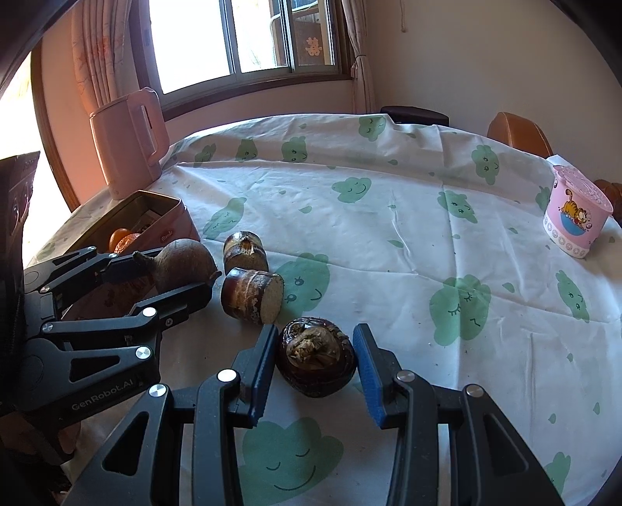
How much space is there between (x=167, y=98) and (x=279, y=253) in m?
1.288

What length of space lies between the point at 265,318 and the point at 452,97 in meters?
2.430

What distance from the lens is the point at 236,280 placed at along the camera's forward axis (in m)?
0.138

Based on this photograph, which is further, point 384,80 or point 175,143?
point 384,80

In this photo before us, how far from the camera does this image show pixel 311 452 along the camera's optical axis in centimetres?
9.4

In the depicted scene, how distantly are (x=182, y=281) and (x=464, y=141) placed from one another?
1.233ft

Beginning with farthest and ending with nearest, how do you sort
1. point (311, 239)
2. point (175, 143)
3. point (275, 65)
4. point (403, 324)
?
1. point (275, 65)
2. point (175, 143)
3. point (311, 239)
4. point (403, 324)

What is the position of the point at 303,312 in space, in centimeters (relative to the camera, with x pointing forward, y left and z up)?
(15.6, 0.7, -2.9)

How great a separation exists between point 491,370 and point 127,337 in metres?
0.200

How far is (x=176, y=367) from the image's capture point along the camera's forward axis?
130mm

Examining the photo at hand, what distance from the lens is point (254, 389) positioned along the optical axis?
73 millimetres

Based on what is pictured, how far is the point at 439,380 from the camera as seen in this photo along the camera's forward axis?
109 millimetres

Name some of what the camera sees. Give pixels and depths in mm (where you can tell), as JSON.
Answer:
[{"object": "dark squat fruit", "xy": [315, 359], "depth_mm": 99}, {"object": "pink cartoon cup", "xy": [575, 214]}]

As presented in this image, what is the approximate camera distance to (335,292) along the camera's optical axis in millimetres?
164

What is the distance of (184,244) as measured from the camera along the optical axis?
0.140 meters

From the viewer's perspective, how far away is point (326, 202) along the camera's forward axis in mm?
245

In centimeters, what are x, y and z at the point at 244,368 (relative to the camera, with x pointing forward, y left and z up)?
(8.3, 2.6, -3.8)

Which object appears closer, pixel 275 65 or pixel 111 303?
pixel 111 303
